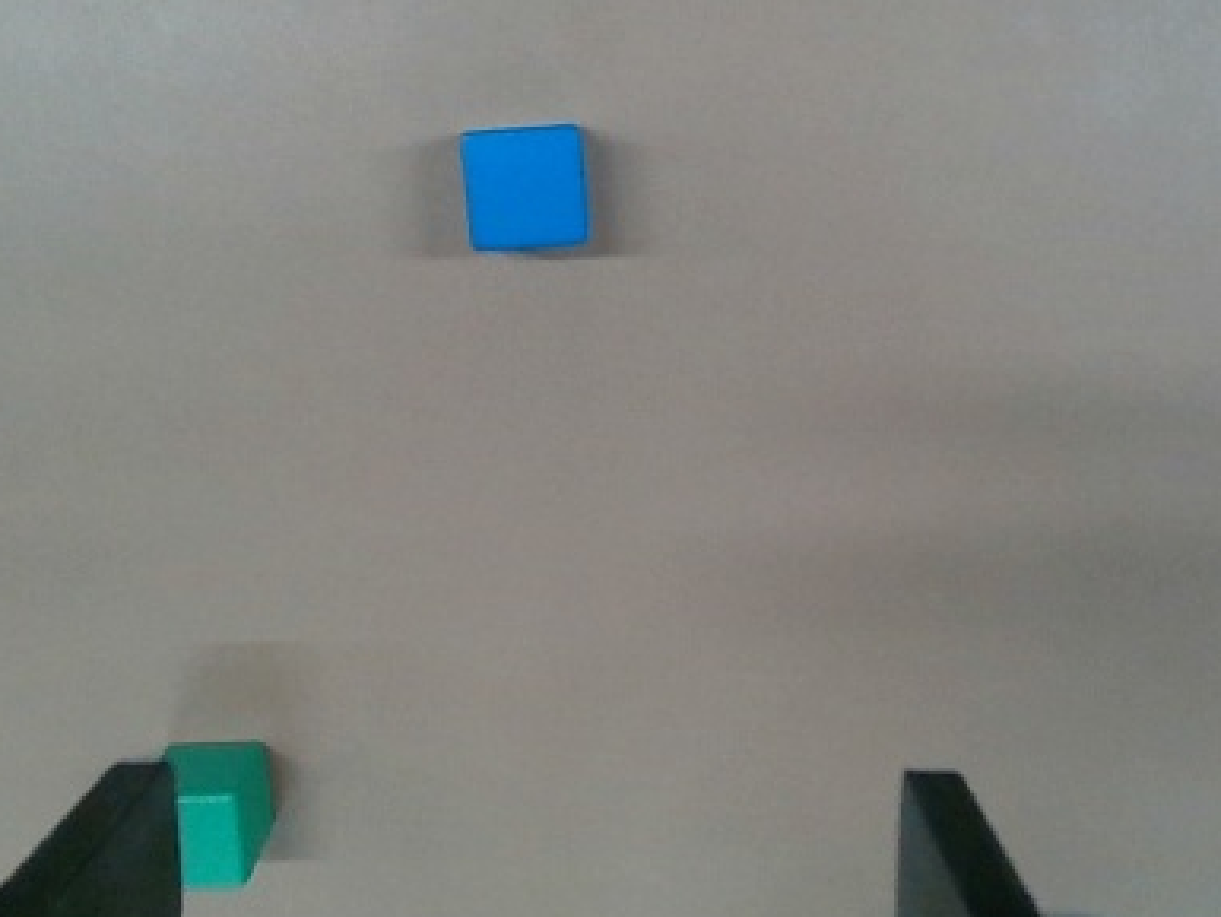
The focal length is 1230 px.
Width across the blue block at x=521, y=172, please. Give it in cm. About 5 cm across.
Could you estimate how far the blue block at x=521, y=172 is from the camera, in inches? The blue block at x=521, y=172 sits about 20 in away.
